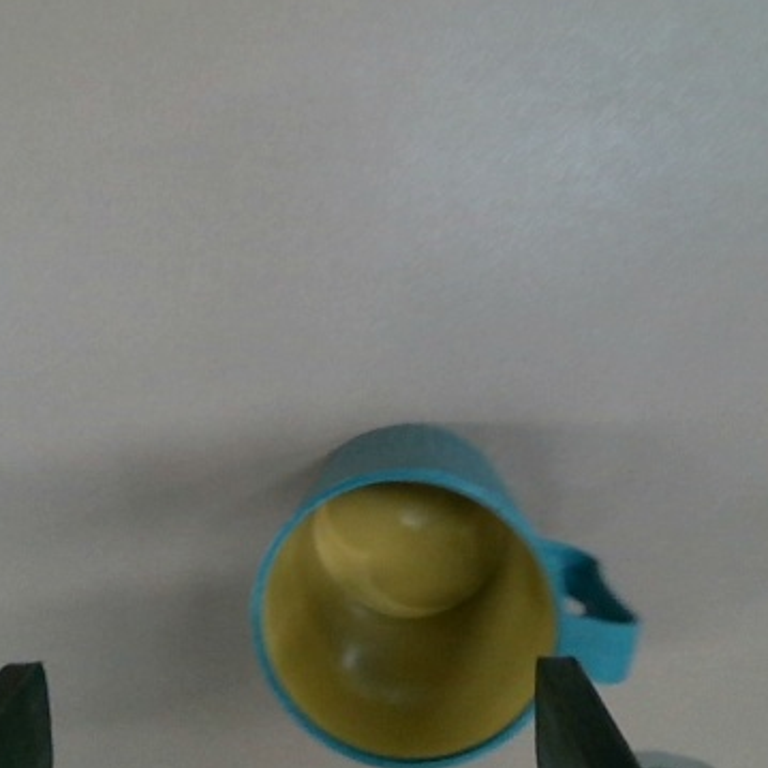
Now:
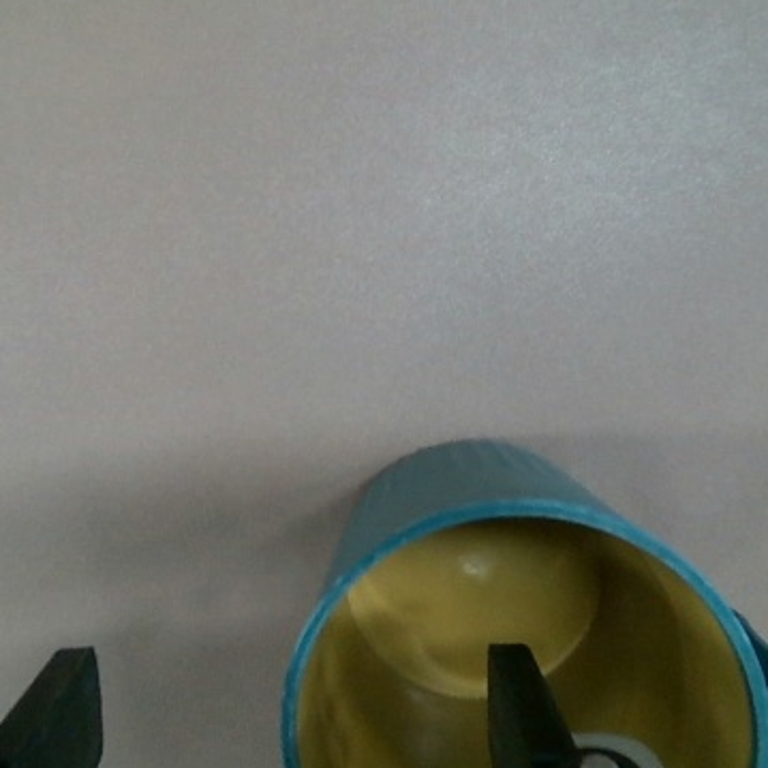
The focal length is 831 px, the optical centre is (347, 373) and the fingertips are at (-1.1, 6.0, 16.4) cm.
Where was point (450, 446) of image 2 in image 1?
[395, 427]
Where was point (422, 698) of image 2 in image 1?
[364, 614]
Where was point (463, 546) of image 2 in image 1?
[400, 503]
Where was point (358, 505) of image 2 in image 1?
[324, 467]
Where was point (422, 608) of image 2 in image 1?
[369, 546]
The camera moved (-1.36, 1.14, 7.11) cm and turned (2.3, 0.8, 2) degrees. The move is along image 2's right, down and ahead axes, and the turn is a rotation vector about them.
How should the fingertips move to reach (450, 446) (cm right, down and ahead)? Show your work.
In image 1: (395, 427)
Lens distortion: small
Without the rotation = (395, 427) rotated by (-2.3, -0.8, -2) degrees = (386, 459)
Shift in x = 386 − 450 = -64 px
Pixels from centre = 386 − 347 = 39 px
Depth = (focal length × move right − pixels from centre × move ahead) / shift = (831 × (-1.36) − 39 × 7.11) / (-64) = (-1130.16 − 277.29) / (-64) = -1407.45 / (-64) = 22.0 cm
Right of the camera = (x − centre x) × depth / focal length = (450 − 347) × 22.0 / 831 = 2.7 cm
Down from the camera = (y − centre y) × depth / focal length = (446 − 373) × 22.0 / 831 = 1.9 cm
Offset = (right, down, depth) − fingertips = (2.7, 1.9, 22.0) − (-1.1, 6.0, 16.4) = (3.8, -4.1, 5.6) cm
Between the fingers? no
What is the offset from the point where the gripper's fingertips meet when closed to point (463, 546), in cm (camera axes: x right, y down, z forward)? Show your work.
In image 1: (400, 503)
Lens distortion: small
Without the rotation = (400, 503) rotated by (-2.3, -0.8, -2) degrees = (394, 536)
Shift in x = 394 − 463 = -69 px
Pixels from centre = 394 − 347 = 47 px
Depth = (focal length × move right − pixels from centre × move ahead) / shift = (831 × (-1.36) − 47 × 7.11) / (-69) = (-1130.16 − 334.17) / (-69) = -1464.33 / (-69) = 21.2 cm
Right of the camera = (x − centre x) × depth / focal length = (463 − 347) × 21.2 / 831 = 3.0 cm
Down from the camera = (y − centre y) × depth / focal length = (546 − 373) × 21.2 / 831 = 4.4 cm
Offset = (right, down, depth) − fingertips = (3.0, 4.4, 21.2) − (-1.1, 6.0, 16.4) = (4.1, -1.6, 4.8) cm
Between the fingers? no
